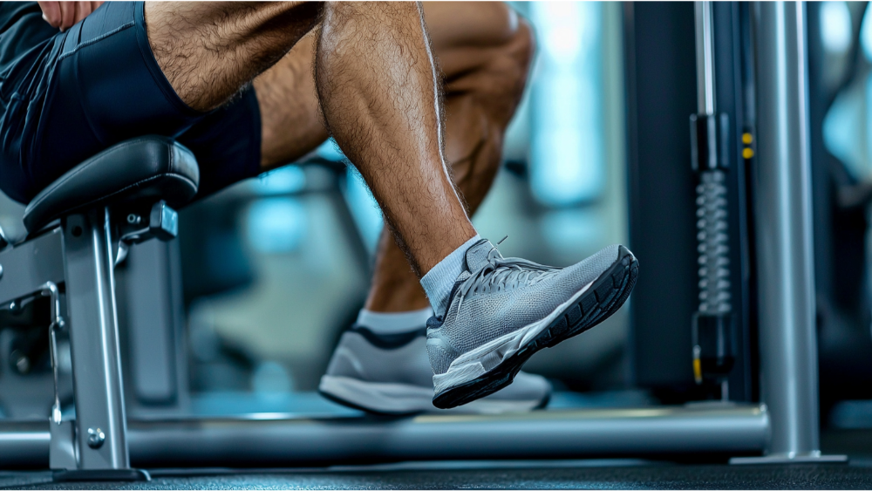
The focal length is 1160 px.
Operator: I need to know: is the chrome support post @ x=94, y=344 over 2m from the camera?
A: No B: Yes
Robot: A
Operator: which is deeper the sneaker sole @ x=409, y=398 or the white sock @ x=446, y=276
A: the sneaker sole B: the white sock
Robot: A
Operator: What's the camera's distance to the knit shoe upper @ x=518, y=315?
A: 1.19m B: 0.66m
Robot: A
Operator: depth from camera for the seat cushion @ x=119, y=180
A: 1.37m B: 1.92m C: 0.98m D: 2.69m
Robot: A
